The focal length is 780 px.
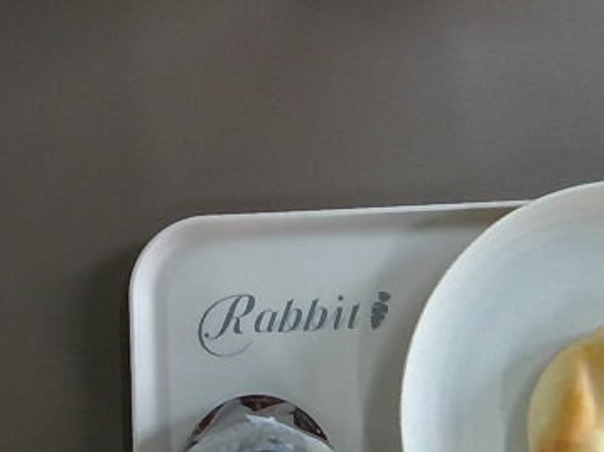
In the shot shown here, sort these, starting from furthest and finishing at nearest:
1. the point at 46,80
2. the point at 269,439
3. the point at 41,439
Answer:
the point at 46,80 → the point at 41,439 → the point at 269,439

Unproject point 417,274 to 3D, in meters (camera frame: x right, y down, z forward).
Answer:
(0.052, 0.022, 0.360)

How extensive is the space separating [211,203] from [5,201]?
97 millimetres

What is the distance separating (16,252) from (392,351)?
0.585 feet

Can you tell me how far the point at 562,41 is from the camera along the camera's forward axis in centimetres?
38.0

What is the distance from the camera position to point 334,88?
0.37 meters

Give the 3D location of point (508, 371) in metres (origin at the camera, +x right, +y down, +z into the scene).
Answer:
(0.090, 0.064, 0.352)

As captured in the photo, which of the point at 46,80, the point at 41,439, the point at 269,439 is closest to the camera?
the point at 269,439

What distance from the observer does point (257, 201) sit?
0.36 meters

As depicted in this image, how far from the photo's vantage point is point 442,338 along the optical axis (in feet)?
1.12

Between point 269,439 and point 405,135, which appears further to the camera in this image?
point 405,135

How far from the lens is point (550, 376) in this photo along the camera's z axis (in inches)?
13.19

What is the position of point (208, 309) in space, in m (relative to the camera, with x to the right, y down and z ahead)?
(-0.043, 0.038, 0.352)

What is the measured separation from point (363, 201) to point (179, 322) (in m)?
0.10

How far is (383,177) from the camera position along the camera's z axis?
366 mm

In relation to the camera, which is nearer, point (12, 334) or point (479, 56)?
point (12, 334)

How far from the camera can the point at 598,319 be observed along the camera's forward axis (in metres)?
0.36

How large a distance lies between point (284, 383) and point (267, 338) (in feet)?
0.07

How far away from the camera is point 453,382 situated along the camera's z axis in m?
0.35

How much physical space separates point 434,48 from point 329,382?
0.538 ft

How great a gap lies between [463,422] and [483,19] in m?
0.19

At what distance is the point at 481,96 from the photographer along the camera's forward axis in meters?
0.37

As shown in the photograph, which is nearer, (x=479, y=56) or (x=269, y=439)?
(x=269, y=439)
